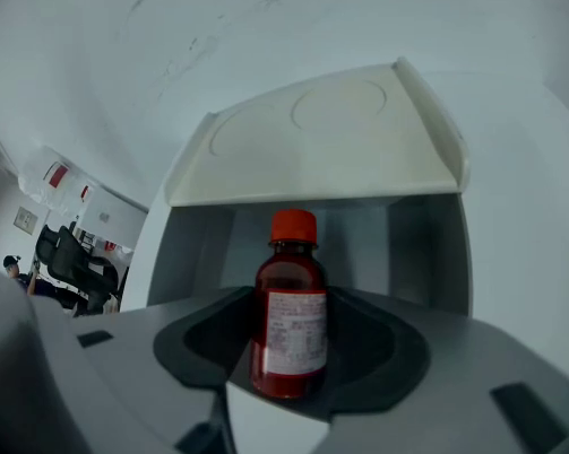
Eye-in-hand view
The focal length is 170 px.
the small bottle located at column 292, row 314 observed depth: 8.4 centimeters
the surface at column 301, row 77 observed depth: 20.7 centimeters
the surface at column 281, row 333 observed depth: 8.3 centimeters
the surface at column 246, row 154 observed depth: 11.4 centimeters
the surface at column 422, row 208 observed depth: 10.9 centimeters
the surface at column 132, row 156 observed depth: 47.4 centimeters
farther object (the surface at column 411, row 70 | the surface at column 263, row 50): the surface at column 263, row 50
point-to-point distance the surface at column 301, row 77–the small bottle located at column 292, row 314: 30.5 centimeters
